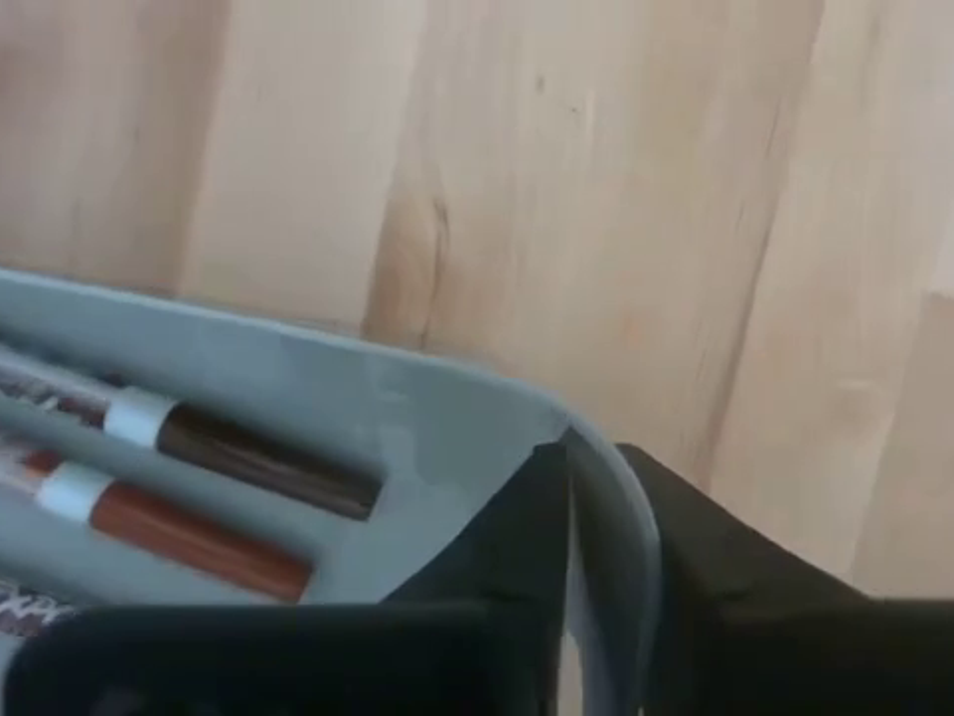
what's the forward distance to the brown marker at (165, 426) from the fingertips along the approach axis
Approximately 3 centimeters.
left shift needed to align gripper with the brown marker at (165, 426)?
yes
